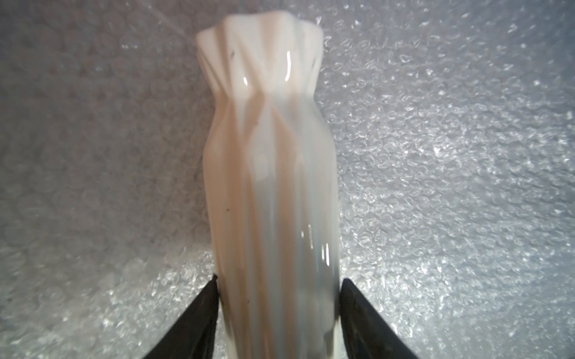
Operator: Are the gripper fingertips closer than 5.4 cm to the bubble wrap at column 435, row 186? (yes/no)
Robot: No.
